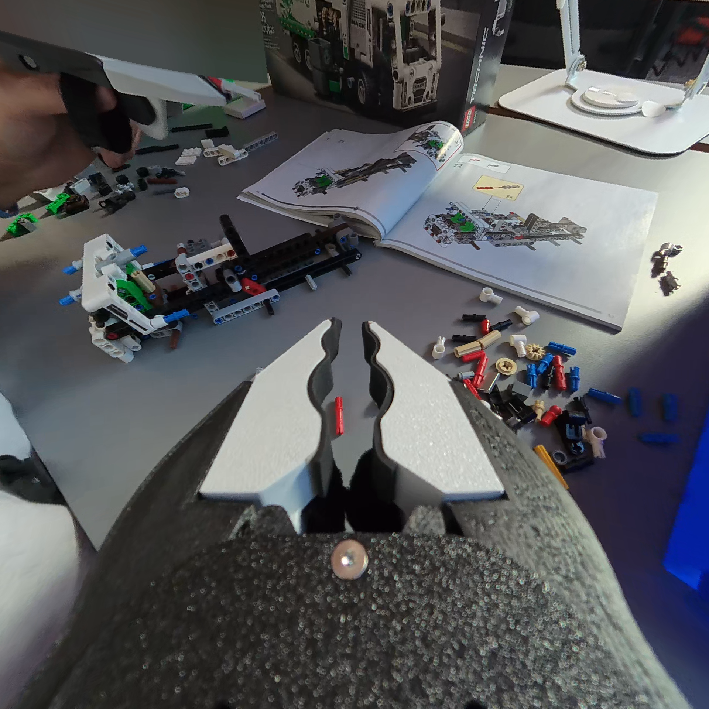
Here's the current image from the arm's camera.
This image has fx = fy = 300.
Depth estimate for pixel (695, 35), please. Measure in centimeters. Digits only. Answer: 105.4
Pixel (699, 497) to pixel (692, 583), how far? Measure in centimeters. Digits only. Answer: 3.7
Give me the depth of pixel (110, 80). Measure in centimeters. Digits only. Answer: 17.7
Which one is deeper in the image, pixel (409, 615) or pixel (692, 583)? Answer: pixel (692, 583)
